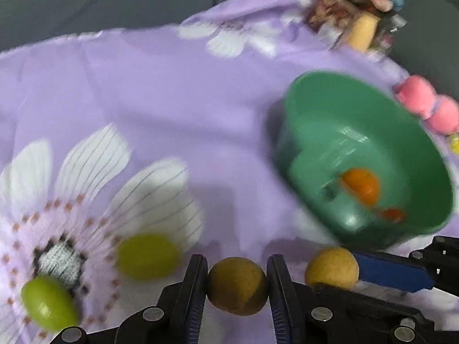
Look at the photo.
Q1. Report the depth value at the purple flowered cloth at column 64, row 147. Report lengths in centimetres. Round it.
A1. Measured from the camera, the purple flowered cloth at column 64, row 147 is 21 centimetres away.

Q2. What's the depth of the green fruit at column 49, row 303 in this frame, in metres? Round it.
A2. The distance between the lens and the green fruit at column 49, row 303 is 0.13 metres.

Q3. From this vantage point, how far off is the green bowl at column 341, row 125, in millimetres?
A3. Measured from the camera, the green bowl at column 341, row 125 is 328 millimetres away.

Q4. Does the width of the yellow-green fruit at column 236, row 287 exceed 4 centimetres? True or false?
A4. false

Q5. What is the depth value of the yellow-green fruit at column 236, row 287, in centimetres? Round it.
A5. The camera is separated from the yellow-green fruit at column 236, row 287 by 11 centimetres.

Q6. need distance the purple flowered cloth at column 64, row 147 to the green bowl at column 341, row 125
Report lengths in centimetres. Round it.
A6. The Euclidean distance from the purple flowered cloth at column 64, row 147 to the green bowl at column 341, row 125 measures 31 centimetres.

